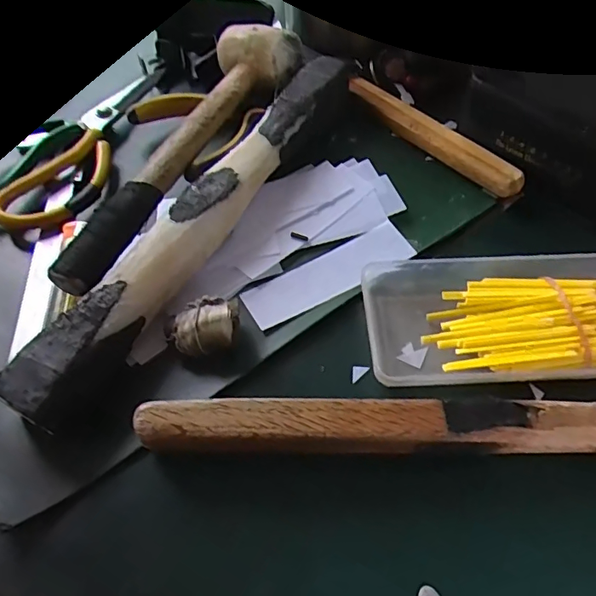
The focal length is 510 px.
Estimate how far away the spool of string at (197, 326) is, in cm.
28.8
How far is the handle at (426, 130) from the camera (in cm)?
37.8
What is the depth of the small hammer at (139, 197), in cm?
35.7
